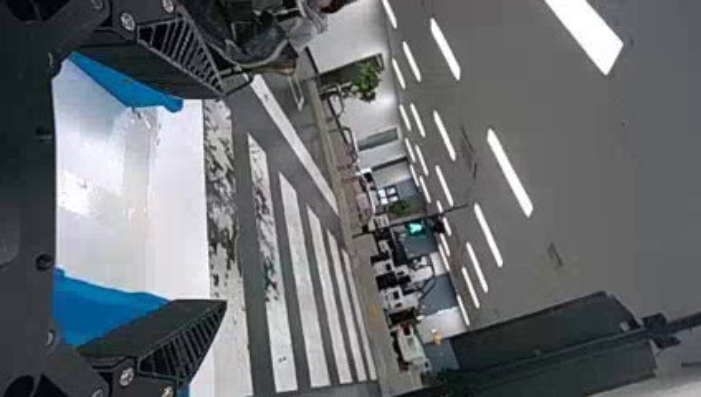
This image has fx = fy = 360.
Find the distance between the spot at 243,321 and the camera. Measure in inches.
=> about 88.8 in
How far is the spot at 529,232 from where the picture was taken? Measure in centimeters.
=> about 467.5 cm
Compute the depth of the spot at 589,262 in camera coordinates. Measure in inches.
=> about 133.4 in
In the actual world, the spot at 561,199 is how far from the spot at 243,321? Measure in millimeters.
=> about 3161 mm
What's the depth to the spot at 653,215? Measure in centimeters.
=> about 237.8 cm
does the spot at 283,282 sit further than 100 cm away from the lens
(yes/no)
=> yes
